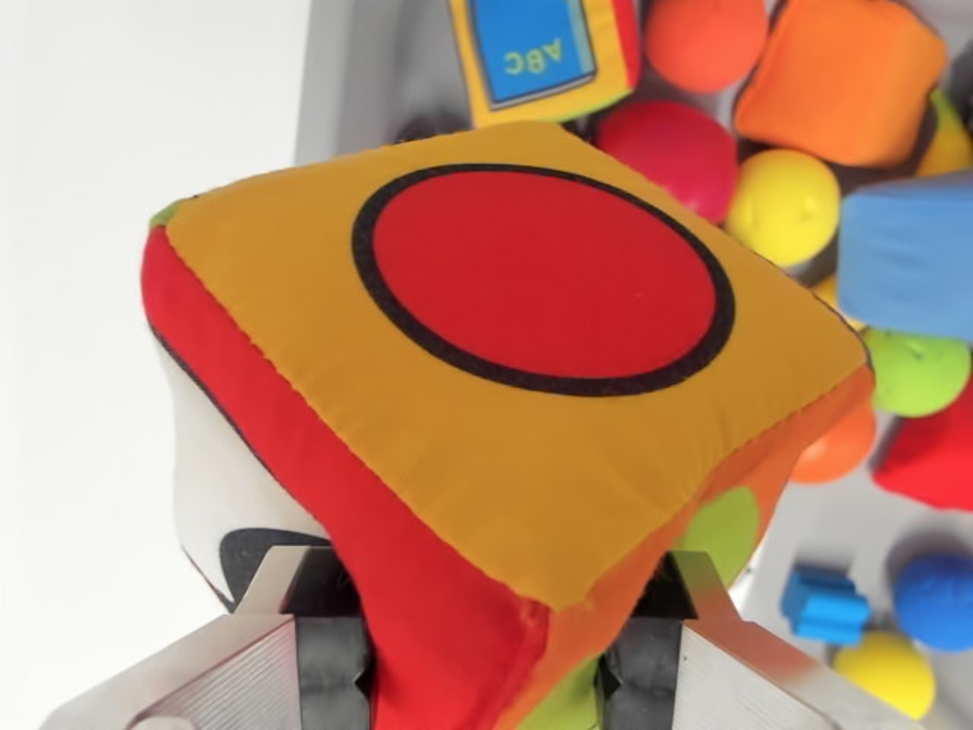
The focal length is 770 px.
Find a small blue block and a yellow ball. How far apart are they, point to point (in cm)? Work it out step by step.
Small blue block: at (823, 604), depth ≈ 48.8 cm
Yellow ball: at (785, 209), depth ≈ 39.5 cm
Offset across the image ≈ 23.8 cm
Depth offset = 48.8 − 39.5 = 9.3 cm
Straight-line distance = √(offset across the image² + depth offset²) = √(23.8² + 9.3²) = 25.6 cm
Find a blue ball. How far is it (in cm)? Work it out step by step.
Position in the image: (934, 586)
Edge pixels: (933, 555), (933, 648)
Span in pixels = 648 − 555 = 93 px
Real span ≈ 5.7 cm
Depth = focal length × real span / span in pixels = 770 × 5.7 / 93 = 47.2 cm
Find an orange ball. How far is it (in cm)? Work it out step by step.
Position in the image: (843, 447)
Edge pixels: (801, 481), (875, 422)
Span in pixels = √((875 − 801)² + (481 − 422)²) = 95 px
Real span ≈ 5.1 cm
Depth = focal length × real span / span in pixels = 770 × 5.1 / 95 = 41.3 cm
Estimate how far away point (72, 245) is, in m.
0.446
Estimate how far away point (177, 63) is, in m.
0.413
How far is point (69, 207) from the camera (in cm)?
43.9
